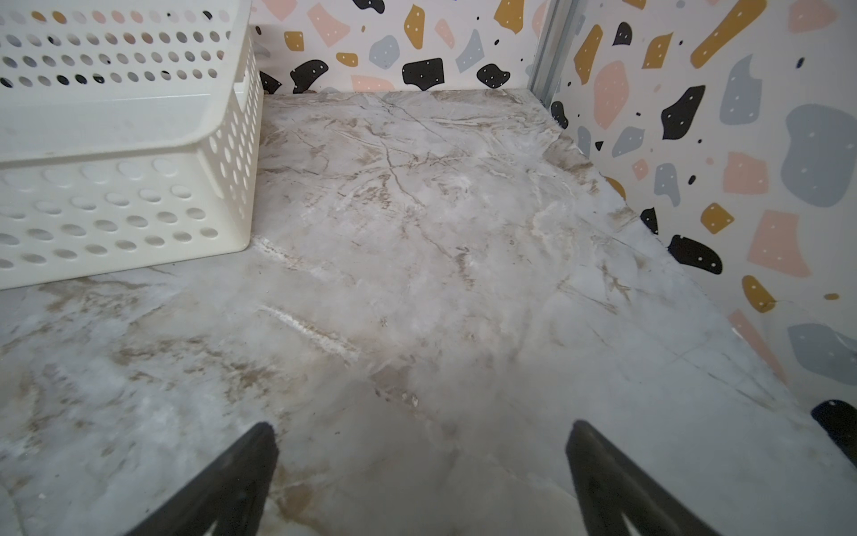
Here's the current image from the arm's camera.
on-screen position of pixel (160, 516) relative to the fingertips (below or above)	below
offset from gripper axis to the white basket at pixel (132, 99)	left by 30 cm and up by 9 cm
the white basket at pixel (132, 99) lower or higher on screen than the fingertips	higher
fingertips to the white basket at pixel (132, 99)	42 cm
